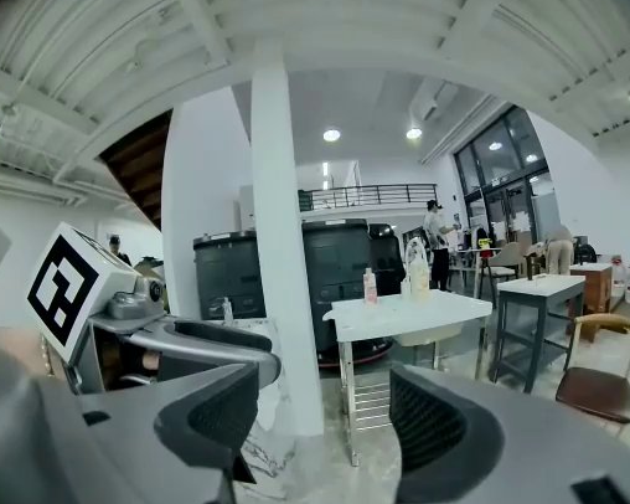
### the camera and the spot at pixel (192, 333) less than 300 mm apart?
yes

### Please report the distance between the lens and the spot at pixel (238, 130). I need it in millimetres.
2738

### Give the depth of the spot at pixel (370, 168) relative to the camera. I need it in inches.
260.6

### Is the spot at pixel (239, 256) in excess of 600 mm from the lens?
yes

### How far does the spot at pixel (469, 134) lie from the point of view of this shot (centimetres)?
437.6

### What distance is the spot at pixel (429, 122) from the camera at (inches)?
191.6

